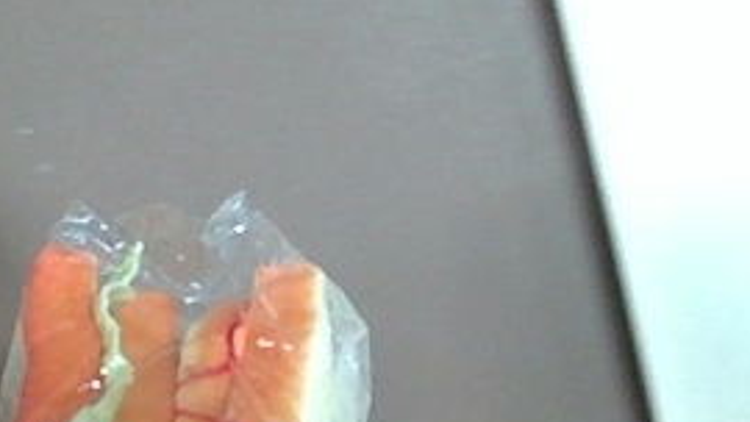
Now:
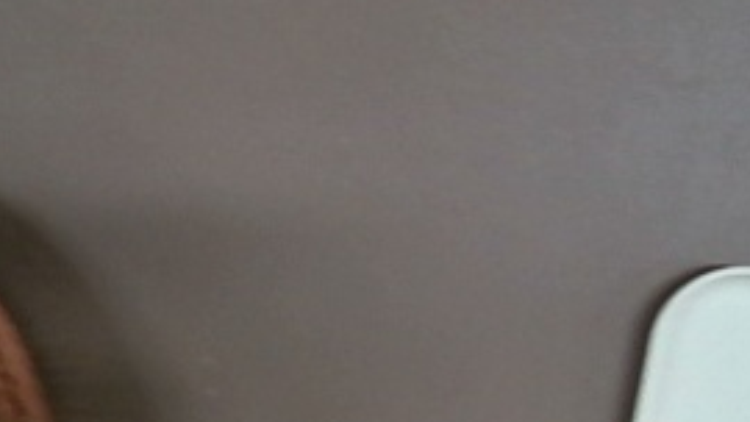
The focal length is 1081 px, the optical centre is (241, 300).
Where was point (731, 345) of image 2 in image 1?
out of view
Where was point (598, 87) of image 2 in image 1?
out of view
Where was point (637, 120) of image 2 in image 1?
out of view
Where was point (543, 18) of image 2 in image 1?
out of view
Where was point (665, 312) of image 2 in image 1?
out of view
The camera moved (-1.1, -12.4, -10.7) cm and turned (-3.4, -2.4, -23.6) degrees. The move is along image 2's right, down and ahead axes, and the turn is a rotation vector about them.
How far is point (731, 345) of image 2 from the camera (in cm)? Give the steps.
Same point in image 1: out of view, so can't triangulate
Depth ≈ 43.1 cm
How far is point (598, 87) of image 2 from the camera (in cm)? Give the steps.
Same point in image 1: out of view, so can't triangulate
Depth ≈ 42.6 cm
